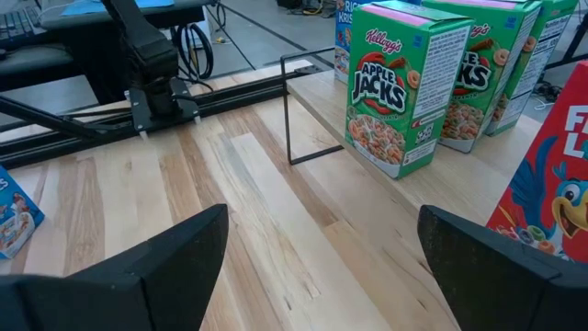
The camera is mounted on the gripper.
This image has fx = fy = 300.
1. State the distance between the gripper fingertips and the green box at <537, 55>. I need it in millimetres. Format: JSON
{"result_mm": 264}
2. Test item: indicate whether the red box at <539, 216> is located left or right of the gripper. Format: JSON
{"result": "right"}
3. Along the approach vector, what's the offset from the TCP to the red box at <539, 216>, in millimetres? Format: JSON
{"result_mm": 49}
